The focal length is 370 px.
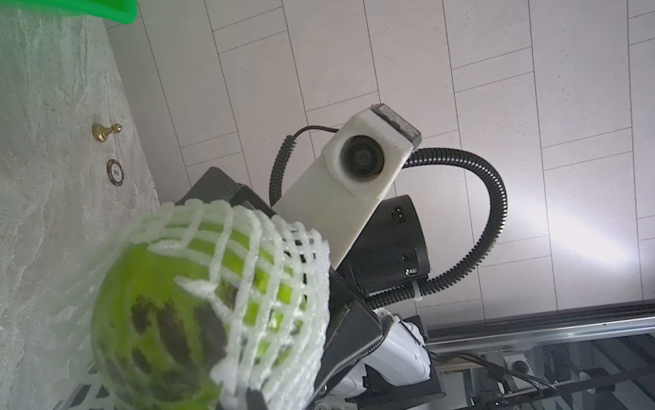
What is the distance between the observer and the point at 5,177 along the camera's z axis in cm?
30.4

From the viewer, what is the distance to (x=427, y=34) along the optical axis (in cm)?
63.4

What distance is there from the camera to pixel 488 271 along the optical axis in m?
0.762

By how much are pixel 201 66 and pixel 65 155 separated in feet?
1.007

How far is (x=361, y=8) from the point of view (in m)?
0.616

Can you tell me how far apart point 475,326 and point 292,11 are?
0.634 metres

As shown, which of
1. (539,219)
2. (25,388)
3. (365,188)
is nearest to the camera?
(365,188)

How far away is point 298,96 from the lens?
2.144 feet

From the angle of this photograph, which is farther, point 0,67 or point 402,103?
point 402,103

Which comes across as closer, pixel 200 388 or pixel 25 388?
pixel 200 388

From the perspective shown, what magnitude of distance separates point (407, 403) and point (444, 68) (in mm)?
466

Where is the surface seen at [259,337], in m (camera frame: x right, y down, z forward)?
(-0.019, 0.034, 0.102)

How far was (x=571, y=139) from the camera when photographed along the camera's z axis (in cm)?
69.2

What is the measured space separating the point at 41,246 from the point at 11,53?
7.94 inches

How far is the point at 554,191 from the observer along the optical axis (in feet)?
2.353

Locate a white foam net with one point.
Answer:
(259,267)

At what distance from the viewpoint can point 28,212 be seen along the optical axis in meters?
0.327

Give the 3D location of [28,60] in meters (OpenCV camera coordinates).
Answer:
(-0.342, -0.156, 0.357)
